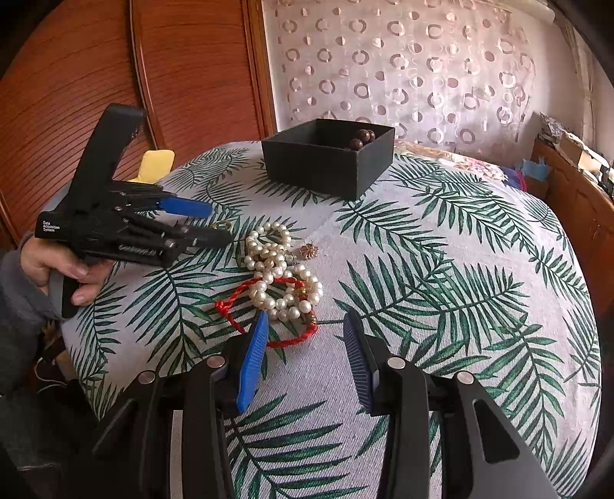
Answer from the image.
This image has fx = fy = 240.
Comparing the surface at 301,122 and the surface at 427,242, the smaller distance from the camera belongs to the surface at 427,242.
From the lens, the surface at 347,455 is about 8.6 cm away.
The camera's distance to the surface at 327,217 comes out to 22.3 cm.
The surface at 168,336 sits 14.4 cm from the camera.
Comparing how far the surface at 231,367 and the surface at 486,286 are from the camera, the farther is the surface at 486,286.
Between the surface at 301,122 and the surface at 231,367, the distance is 242.7 cm.
